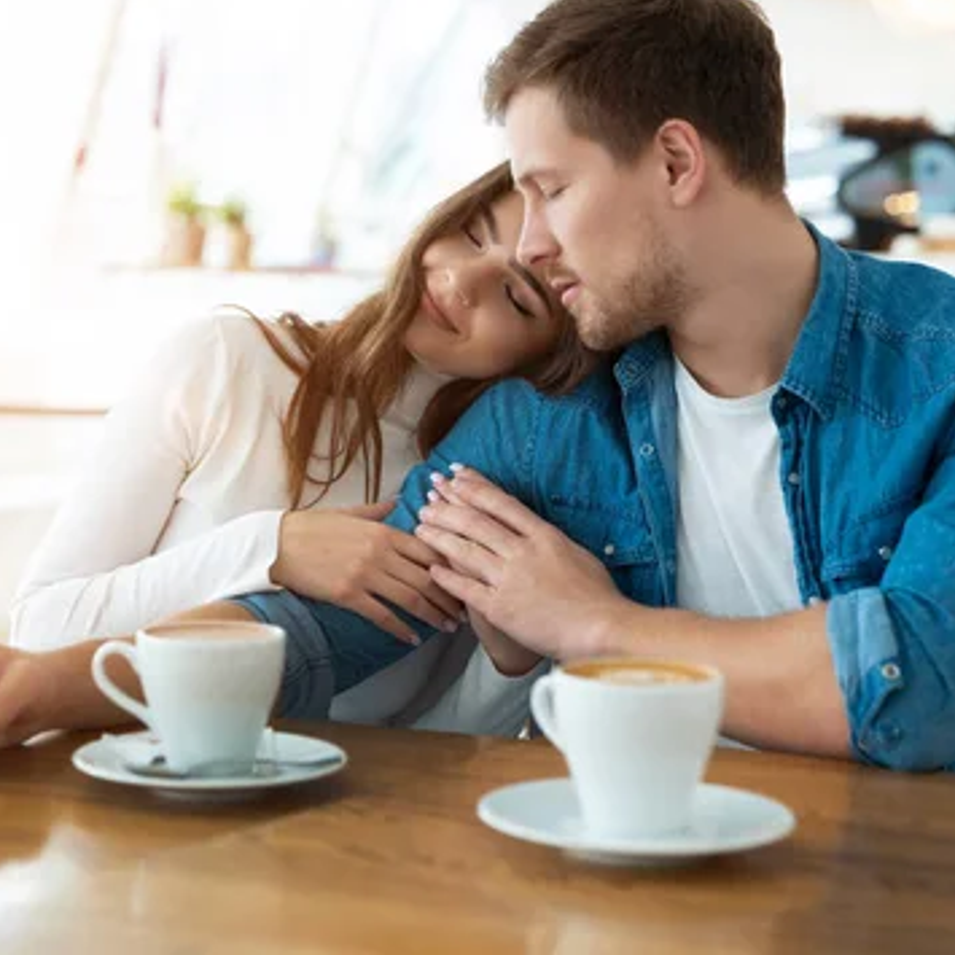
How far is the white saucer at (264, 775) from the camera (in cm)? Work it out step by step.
Opposite edges: (71, 764), (349, 759)
True size ≈ 17.7 cm
Apparent size = √((349 − 71)² + (764 − 759)²) = 278 px
Focal length ≈ 2060 px
Depth = focal length × true size ÷ apparent size = 2060 × 17.7 ÷ 278 = 131.2 cm
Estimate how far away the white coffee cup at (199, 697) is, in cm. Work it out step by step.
Opposite edges: (91, 673), (283, 673)
True size ≈ 11.9 cm
Apparent size = 283 − 91 = 192 px
Depth = focal length × true size ÷ apparent size = 2060 × 11.9 ÷ 192 = 127.7 cm
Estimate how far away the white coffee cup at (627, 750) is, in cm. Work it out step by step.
Opposite edges: (531, 707), (723, 707)
True size ≈ 10.3 cm
Apparent size = 723 − 531 = 192 px
Depth = focal length × true size ÷ apparent size = 2060 × 10.3 ÷ 192 = 110.5 cm
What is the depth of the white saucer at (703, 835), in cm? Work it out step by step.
Opposite edges: (476, 813), (796, 827)
True size ≈ 17.8 cm
Apparent size = √((796 − 476)² + (827 − 813)²) = 320 px
Depth = focal length × true size ÷ apparent size = 2060 × 17.8 ÷ 320 = 114.6 cm
